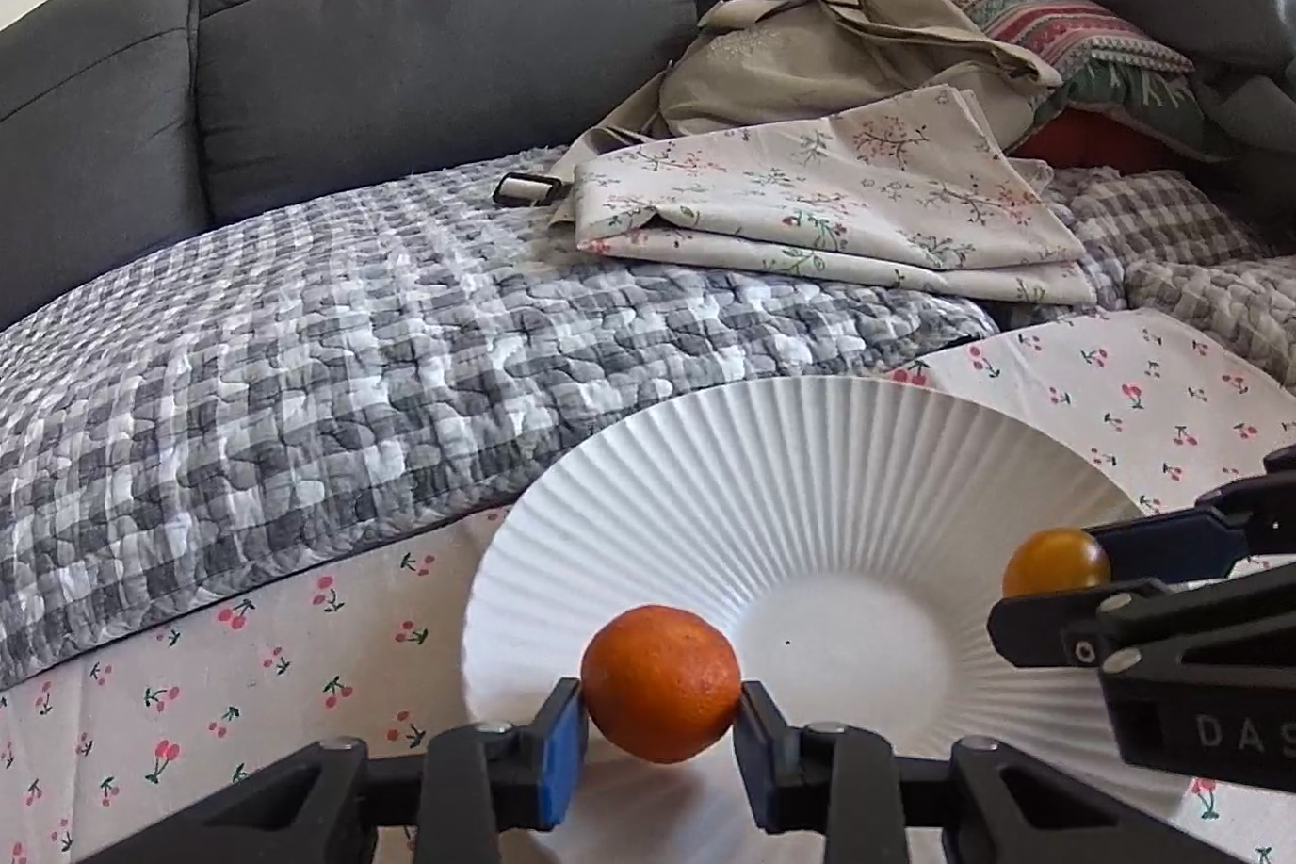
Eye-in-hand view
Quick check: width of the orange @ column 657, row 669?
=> Approximately 32 millimeters
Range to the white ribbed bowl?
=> Approximately 240 millimeters
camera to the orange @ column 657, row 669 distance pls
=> Approximately 136 millimeters
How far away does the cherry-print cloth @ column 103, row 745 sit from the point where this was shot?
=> Approximately 197 millimeters
